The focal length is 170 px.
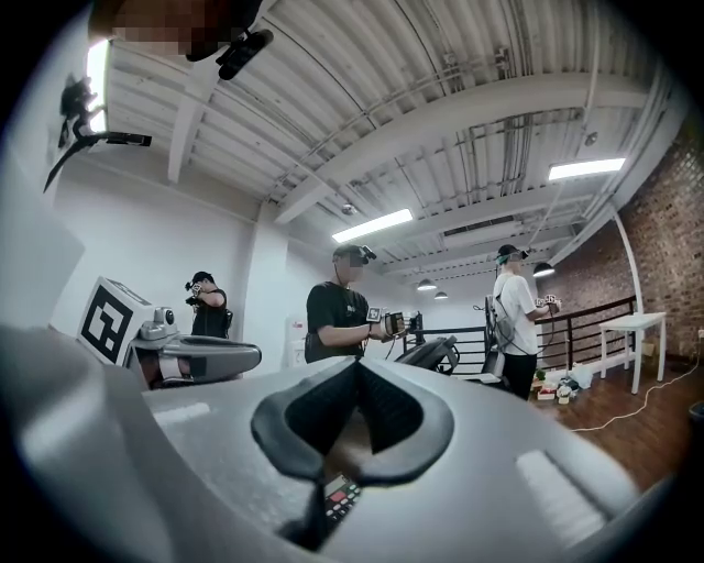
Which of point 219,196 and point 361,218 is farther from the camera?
point 361,218

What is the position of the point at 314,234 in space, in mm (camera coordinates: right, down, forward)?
(-837, -828, 3178)

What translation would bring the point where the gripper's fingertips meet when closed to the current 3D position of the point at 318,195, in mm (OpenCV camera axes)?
(-444, -1024, 1730)

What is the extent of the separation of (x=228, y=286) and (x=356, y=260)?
1997mm

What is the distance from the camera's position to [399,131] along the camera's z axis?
1172 millimetres

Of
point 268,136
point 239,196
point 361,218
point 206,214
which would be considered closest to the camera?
point 268,136

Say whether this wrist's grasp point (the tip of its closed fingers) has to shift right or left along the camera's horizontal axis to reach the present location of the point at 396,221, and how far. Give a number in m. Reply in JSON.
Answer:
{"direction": "right", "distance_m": 0.510}

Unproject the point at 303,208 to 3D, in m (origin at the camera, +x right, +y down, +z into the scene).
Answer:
(-0.715, -0.916, 2.079)

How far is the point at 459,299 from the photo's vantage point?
17.178 feet

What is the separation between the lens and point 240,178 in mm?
1864

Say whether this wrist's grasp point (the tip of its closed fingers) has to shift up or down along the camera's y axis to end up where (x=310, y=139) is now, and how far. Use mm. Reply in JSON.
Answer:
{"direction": "up", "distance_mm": 1547}

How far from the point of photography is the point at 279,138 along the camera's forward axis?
1395 mm

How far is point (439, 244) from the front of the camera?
3881 millimetres

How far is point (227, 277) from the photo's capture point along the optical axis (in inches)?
76.01

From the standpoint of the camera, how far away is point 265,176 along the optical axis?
1902mm

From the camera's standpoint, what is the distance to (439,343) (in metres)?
0.554

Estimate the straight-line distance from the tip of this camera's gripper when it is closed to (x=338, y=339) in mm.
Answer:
678

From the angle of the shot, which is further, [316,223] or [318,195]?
[316,223]

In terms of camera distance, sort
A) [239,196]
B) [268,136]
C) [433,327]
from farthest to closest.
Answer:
[433,327] → [239,196] → [268,136]

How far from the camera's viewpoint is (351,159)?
146.5 centimetres

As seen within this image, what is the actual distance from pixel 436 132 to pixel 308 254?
8.819ft

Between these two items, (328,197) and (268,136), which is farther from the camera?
(328,197)

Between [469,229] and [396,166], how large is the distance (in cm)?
191.1

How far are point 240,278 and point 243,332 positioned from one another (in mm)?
762

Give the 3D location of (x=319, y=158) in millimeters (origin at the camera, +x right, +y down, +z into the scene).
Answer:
(-439, -1404, 1713)

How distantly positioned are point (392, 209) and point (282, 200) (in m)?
1.798

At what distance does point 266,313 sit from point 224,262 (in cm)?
93.2
